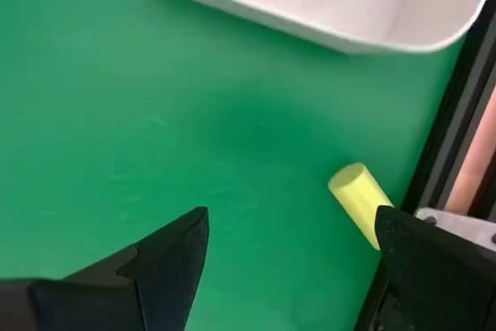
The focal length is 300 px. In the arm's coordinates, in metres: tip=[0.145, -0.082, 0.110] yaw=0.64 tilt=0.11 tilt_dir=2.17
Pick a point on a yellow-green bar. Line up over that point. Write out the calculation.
Yellow-green bar: pixel (360, 202)
Going straight down, the gripper lands at: (276, 152)
Offset right in the picture: about 0.060 m
Offset up in the picture: about -0.032 m
Picture right, in the arm's axes = (cos(yaw), sin(yaw)) = (cos(0.64), sin(0.64)) = (0.802, 0.597)
Picture up, in the arm's axes = (-sin(yaw), cos(yaw)) = (-0.597, 0.802)
Move = offset right * picture right + offset up * picture up = 0.060 * (0.802, 0.597) + (-0.032) * (-0.597, 0.802) = (0.067, 0.010) m
New position = tip + move = (0.145, -0.082) + (0.067, 0.010) = (0.212, -0.072) m
Distance to move = sqrt(0.067^2 + 0.010^2) = 0.068 m
Lined up before moving (within 0.02 m)? 0.068 >= 0.02, so no
